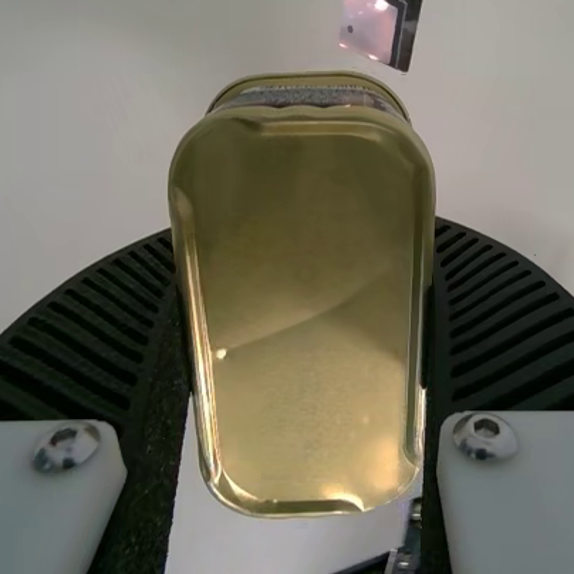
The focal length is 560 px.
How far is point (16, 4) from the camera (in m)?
0.22
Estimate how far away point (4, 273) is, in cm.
22.8
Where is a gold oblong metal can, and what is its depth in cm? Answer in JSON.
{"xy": [303, 176], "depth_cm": 9.9}
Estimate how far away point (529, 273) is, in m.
0.11
